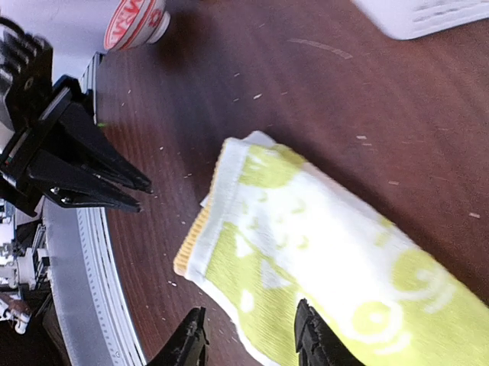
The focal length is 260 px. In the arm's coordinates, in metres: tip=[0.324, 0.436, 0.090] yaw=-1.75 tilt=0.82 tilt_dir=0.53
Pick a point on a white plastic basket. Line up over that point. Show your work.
White plastic basket: at (405, 19)
Where the gripper would land: (314, 286)
Error right in the image ~ 0.081 m
Error up in the image ~ 0.163 m
Image right, in the arm's axes = (cos(yaw), sin(yaw)) = (cos(-1.75), sin(-1.75)) = (-0.178, -0.984)
Image up, in the arm's axes = (-sin(yaw), cos(yaw)) = (0.984, -0.178)
Move = error right * image right + error up * image up = 0.081 * (-0.178, -0.984) + 0.163 * (0.984, -0.178) = (0.146, -0.109) m
Goal = tip + move = (0.324, 0.436) + (0.146, -0.109) = (0.470, 0.327) m
Distance to move = sqrt(0.146**2 + (-0.109)**2) = 0.182 m
Already lined up (within 0.02 m)? 0.182 >= 0.02, so no
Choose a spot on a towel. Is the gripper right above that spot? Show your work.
Towel: at (279, 236)
Where the gripper would land: (314, 286)
Error right in the image ~ -0.023 m
Error up in the image ~ 0.031 m
Image right, in the arm's axes = (cos(yaw), sin(yaw)) = (cos(-1.75), sin(-1.75)) = (-0.178, -0.984)
Image up, in the arm's axes = (-sin(yaw), cos(yaw)) = (0.984, -0.178)
Move = error right * image right + error up * image up = -0.023 * (-0.178, -0.984) + 0.031 * (0.984, -0.178) = (0.035, 0.017) m
Goal = tip + move = (0.324, 0.436) + (0.035, 0.017) = (0.359, 0.453) m
Distance to move = sqrt(0.035**2 + 0.017**2) = 0.039 m
Lined up (within 0.02 m)? 0.039 >= 0.02, so no
